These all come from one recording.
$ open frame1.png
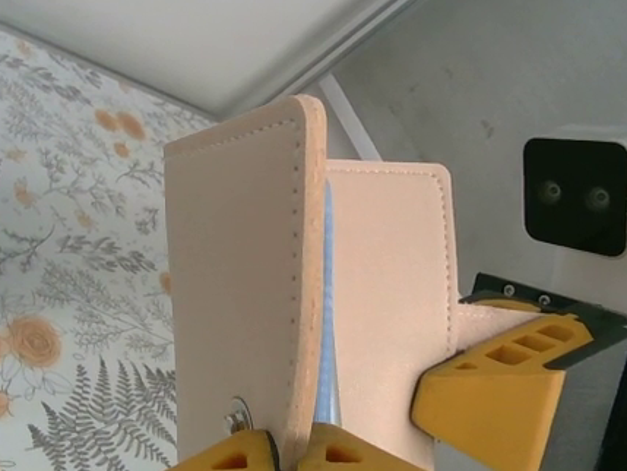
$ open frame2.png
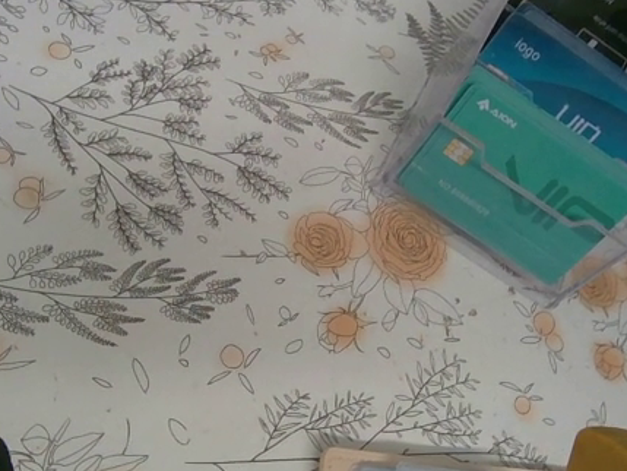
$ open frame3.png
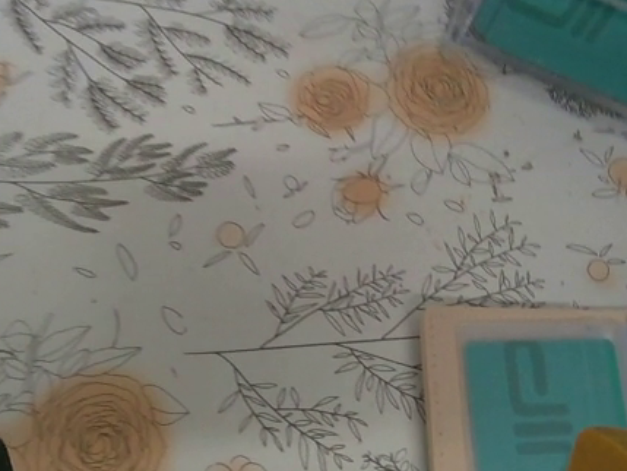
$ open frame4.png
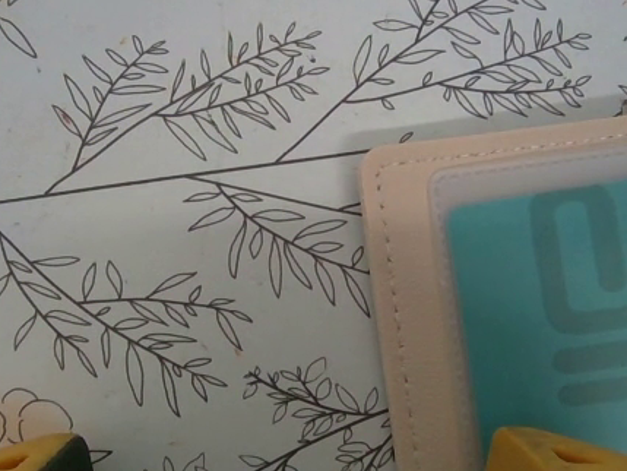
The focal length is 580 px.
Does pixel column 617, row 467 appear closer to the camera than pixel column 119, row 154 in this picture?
yes
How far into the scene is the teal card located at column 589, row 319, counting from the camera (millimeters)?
101 millimeters
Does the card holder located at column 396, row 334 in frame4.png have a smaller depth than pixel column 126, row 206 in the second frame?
yes
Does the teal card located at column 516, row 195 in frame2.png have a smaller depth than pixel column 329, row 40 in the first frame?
yes
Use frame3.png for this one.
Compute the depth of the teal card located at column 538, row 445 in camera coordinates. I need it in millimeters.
184 millimeters
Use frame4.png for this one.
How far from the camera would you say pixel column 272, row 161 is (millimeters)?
102 millimeters
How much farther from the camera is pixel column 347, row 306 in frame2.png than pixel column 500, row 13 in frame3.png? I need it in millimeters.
34 millimeters
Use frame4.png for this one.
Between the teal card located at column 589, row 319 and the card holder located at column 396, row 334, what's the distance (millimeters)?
33 millimeters
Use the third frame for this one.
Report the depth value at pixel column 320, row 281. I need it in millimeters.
195 millimeters
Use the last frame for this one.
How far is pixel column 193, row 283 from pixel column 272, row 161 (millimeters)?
25 millimeters
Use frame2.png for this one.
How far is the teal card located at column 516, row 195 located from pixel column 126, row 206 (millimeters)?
167 millimeters
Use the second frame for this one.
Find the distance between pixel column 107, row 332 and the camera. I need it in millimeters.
208 millimeters
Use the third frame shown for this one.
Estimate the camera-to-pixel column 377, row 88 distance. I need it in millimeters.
220 millimeters
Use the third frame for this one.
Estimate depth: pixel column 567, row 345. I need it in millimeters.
200 millimeters
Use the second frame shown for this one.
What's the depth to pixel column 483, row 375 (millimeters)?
258 millimeters
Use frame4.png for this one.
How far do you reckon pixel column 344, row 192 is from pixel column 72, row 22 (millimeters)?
57 millimeters
